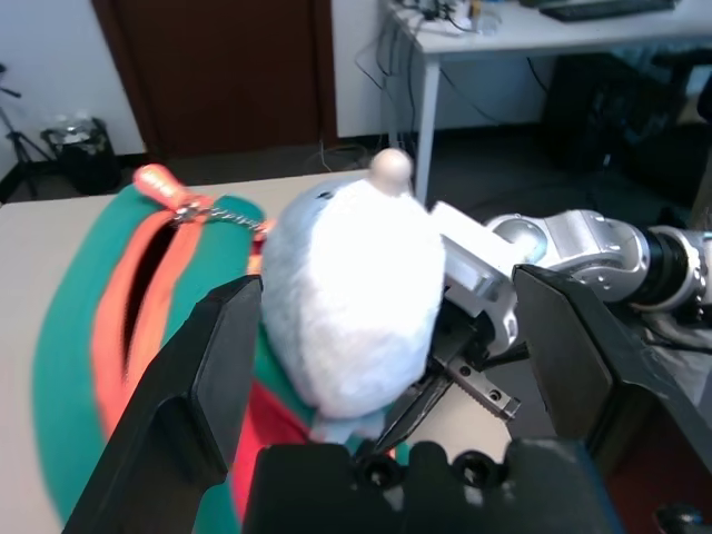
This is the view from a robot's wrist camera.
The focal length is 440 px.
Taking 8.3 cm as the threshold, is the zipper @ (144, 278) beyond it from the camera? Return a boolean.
true

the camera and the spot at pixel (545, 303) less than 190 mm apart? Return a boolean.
true

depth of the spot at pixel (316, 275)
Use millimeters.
132 mm

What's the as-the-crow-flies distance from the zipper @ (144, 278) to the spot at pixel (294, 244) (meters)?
0.066 m

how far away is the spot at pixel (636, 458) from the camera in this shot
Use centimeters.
7.5 cm

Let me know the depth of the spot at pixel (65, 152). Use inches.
77.0 in

